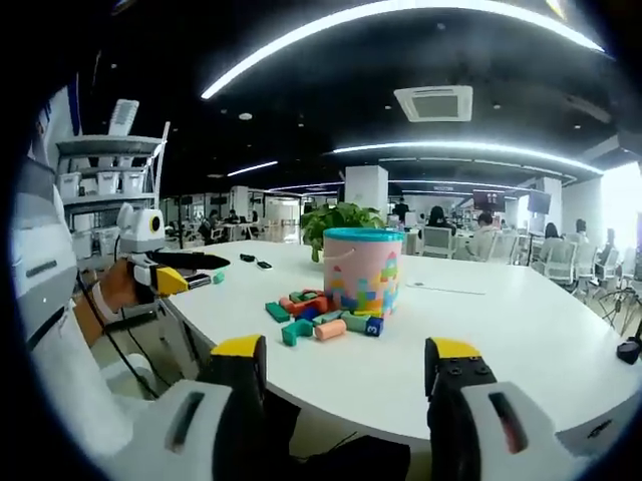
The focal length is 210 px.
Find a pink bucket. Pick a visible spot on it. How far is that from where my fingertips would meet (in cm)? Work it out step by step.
Where the fingertips would meet: at (354, 330), depth ≈ 12.8 cm
Pink bucket: at (362, 271), depth ≈ 44.8 cm
Forward = object depth - fingertip depth = 44.8 - 12.8 = 32.0 cm
Right of the fingertips ≈ 4.4 cm
Down from the fingertips ≈ 0.0 cm
Distance = √(forward² + right² + down²) = √(32.0² + 4.4² + 0.0²) = 32.3 cm
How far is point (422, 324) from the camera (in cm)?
43.7
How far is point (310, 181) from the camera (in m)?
5.936
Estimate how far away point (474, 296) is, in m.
0.565
